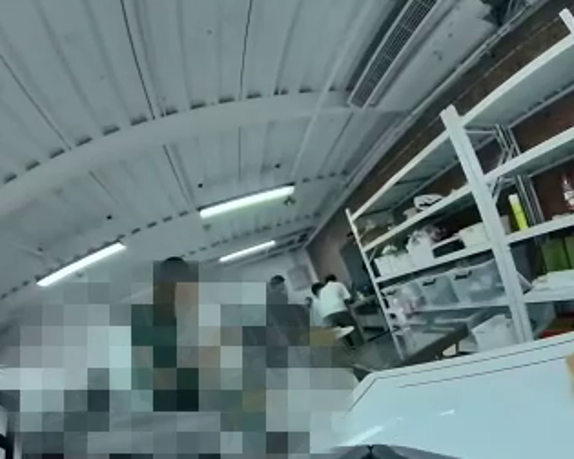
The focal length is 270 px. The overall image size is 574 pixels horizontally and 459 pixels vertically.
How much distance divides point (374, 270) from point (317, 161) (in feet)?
5.930

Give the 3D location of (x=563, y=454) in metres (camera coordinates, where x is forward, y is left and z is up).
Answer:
(0.144, -0.326, -0.259)

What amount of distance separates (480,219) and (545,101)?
1.206 m

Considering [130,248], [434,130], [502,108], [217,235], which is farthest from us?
[217,235]

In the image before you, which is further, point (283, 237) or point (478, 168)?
point (283, 237)

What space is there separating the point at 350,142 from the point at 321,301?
7.698 ft

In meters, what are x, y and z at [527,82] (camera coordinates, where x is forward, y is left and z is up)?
(1.206, -1.279, 0.975)

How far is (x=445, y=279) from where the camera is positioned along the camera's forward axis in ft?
6.489

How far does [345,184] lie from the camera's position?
497.3 cm

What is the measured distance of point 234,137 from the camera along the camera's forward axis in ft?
10.077

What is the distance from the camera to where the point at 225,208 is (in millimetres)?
3646

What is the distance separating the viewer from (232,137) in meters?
3.067

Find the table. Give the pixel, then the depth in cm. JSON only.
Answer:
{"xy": [520, 419], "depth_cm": 25.3}

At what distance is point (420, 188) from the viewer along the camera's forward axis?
305.0 cm

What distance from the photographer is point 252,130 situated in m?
3.051

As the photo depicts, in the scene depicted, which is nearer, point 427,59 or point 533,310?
point 533,310

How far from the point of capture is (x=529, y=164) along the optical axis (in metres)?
1.344

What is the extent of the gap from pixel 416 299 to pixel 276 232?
3874 millimetres
